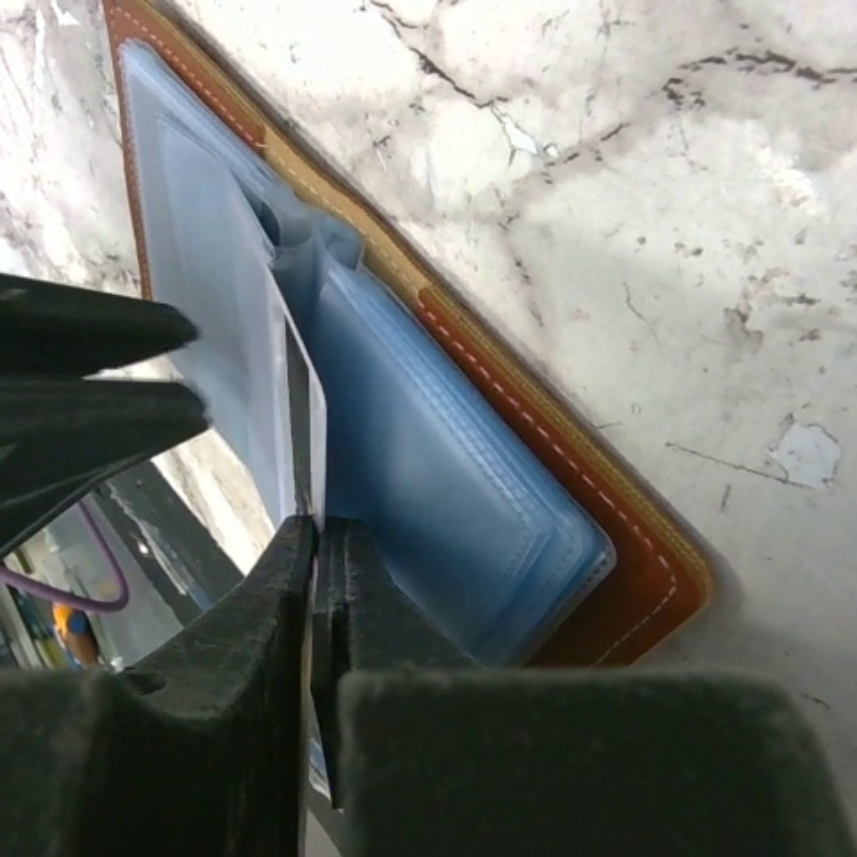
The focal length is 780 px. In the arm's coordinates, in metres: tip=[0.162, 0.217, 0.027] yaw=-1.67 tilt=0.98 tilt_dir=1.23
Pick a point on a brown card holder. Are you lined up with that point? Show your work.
Brown card holder: at (652, 593)
Spot straight below the gripper: (397, 493)
Gap right in the image ≈ 0.058 m
Gap up in the image ≈ 0.028 m, ignoring height (the point only appears below the landing spot because of the viewpoint)
Image right, in the arm's axes = (cos(yaw), sin(yaw)) = (cos(-1.67), sin(-1.67)) = (-0.099, -0.995)
Image up, in the arm's axes = (-sin(yaw), cos(yaw)) = (0.995, -0.099)
Move = gap right · image right + gap up · image up = 0.058 · (-0.099, -0.995) + 0.028 · (0.995, -0.099) = (0.022, -0.060) m
Goal = tip + move = (0.162, 0.217) + (0.022, -0.060) = (0.184, 0.157) m
Distance to move = √(0.022² + (-0.060)²) = 0.064 m
Lined up (within 0.02 m)? 0.064 ≥ 0.02, so no
